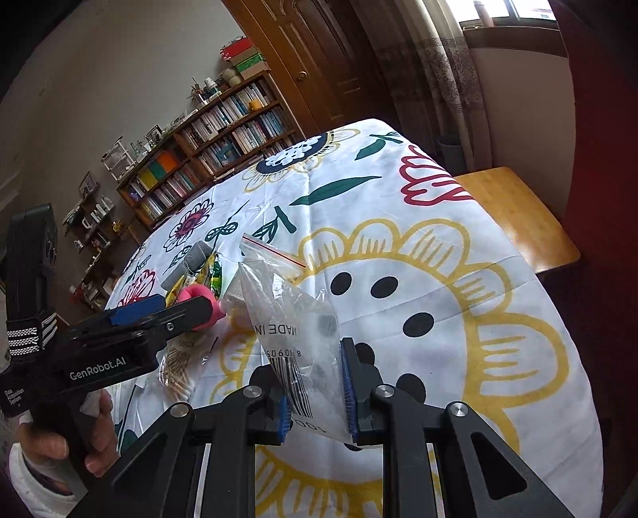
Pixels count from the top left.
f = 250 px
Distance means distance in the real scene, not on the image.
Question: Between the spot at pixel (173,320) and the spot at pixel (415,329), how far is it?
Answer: The distance is about 5.7 inches.

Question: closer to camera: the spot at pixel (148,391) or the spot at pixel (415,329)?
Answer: the spot at pixel (415,329)

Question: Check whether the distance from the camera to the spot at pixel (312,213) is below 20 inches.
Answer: Yes

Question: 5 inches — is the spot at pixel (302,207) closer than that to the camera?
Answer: No

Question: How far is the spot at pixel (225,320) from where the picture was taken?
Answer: 8.6 inches or so.

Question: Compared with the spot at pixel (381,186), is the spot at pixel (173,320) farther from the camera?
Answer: No

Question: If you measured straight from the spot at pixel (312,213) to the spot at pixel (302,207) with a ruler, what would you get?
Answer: That's roughly 0.9 inches.

